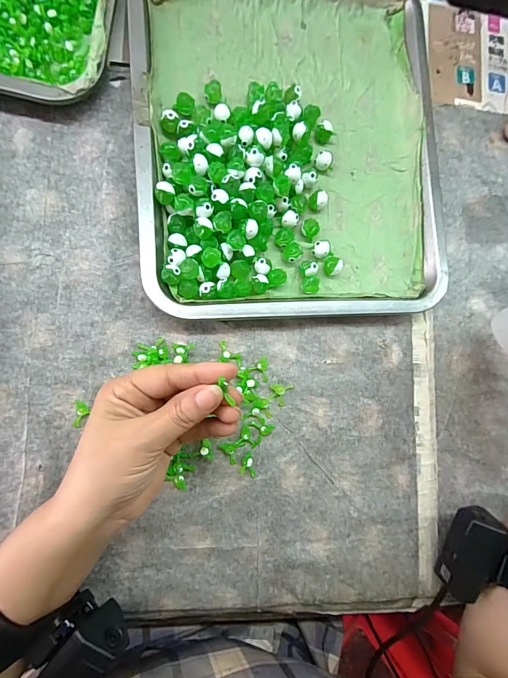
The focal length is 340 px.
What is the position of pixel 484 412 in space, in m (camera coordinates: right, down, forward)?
(0.214, 0.071, 0.328)

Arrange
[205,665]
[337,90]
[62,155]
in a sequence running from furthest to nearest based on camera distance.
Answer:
[337,90], [62,155], [205,665]

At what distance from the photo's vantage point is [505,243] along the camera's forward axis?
361 millimetres

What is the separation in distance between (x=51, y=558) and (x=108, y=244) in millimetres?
224

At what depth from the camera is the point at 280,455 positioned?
0.281 metres

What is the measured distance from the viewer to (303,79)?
0.344m

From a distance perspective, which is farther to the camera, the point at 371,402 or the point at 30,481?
the point at 371,402

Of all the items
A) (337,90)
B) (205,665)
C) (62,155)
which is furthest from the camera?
(337,90)

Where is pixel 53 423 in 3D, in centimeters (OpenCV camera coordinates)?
(-15.5, 6.6, 24.9)

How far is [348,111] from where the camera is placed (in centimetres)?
34.7

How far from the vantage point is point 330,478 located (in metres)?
0.286

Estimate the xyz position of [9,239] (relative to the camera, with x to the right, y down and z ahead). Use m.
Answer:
(-0.194, -0.076, 0.268)

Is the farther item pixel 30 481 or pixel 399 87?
pixel 399 87

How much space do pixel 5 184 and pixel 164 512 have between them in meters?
0.287

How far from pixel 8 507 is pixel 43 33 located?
373 millimetres

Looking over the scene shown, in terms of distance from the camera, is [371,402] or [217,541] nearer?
[217,541]

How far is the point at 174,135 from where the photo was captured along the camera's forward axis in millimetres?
303

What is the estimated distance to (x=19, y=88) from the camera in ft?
0.900

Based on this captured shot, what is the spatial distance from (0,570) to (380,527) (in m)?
0.279

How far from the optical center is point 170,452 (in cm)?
22.2

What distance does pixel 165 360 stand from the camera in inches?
10.72

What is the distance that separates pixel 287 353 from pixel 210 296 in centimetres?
8.1

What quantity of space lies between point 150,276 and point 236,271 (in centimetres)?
7.0
